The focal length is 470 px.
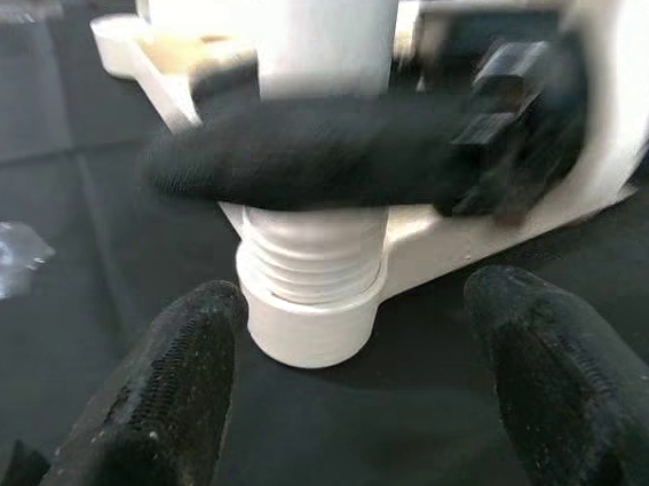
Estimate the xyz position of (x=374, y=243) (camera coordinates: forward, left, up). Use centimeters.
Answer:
(16.9, -1.8, 0.0)

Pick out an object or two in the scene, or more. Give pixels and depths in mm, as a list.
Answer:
- corner socket (307, 328): 184 mm

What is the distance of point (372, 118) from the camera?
9.6cm

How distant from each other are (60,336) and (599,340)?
0.217 meters

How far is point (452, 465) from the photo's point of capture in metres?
0.179

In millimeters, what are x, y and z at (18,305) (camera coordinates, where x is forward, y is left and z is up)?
(223, 146, -30)

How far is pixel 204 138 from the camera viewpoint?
0.326ft

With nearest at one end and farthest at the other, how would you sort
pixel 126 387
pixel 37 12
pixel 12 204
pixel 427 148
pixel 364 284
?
pixel 126 387, pixel 427 148, pixel 364 284, pixel 12 204, pixel 37 12

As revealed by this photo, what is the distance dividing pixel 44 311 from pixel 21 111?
240 millimetres

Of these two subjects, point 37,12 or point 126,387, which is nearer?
point 126,387

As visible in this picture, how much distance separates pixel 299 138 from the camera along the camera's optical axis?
0.096 metres

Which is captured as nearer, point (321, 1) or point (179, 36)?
point (321, 1)

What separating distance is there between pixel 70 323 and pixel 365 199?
177 millimetres

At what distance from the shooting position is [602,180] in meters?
0.110

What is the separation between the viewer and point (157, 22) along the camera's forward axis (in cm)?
40.8

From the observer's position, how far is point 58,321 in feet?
0.713

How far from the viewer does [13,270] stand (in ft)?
0.787

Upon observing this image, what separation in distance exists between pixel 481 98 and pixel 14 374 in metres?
0.208
